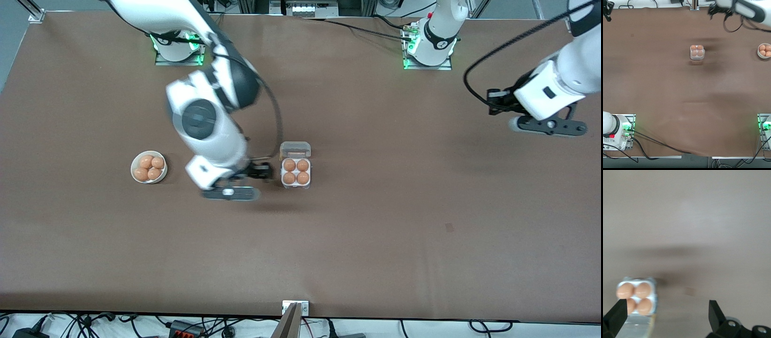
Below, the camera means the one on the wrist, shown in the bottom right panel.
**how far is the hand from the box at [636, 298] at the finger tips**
10.2 inches

